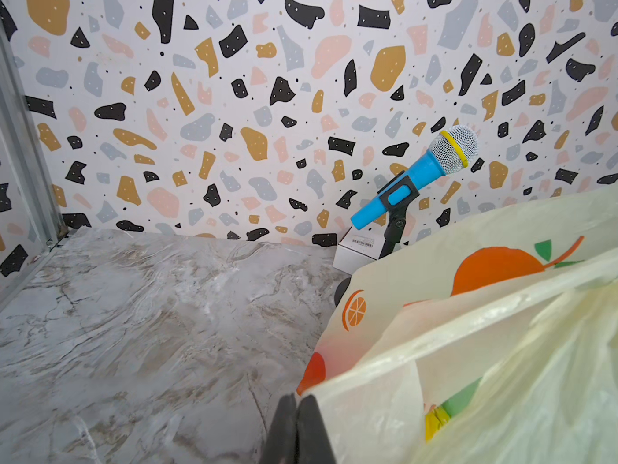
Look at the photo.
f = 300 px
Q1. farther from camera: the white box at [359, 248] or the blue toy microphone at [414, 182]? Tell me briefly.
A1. Probably the white box.

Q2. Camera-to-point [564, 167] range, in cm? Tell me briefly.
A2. Close to 64.4 cm.

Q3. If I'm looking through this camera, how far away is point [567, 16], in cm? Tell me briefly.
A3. Looks like 50.8 cm.

